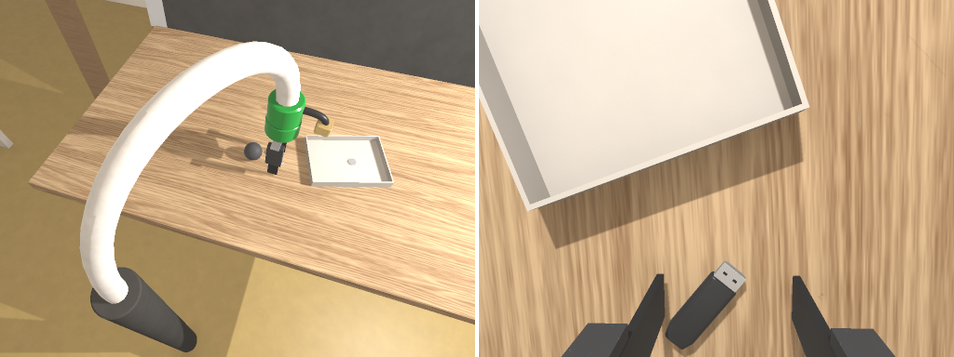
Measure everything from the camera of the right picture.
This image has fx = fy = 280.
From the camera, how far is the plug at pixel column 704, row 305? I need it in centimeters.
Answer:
about 14.1 centimeters
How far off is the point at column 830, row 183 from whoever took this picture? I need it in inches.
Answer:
about 5.5 inches
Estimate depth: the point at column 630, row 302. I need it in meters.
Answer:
about 0.152 meters
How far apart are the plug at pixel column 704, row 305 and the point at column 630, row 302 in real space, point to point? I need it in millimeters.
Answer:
about 42 millimeters
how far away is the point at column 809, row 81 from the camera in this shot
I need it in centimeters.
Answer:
about 13.6 centimeters
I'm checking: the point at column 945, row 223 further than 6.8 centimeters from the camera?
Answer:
yes
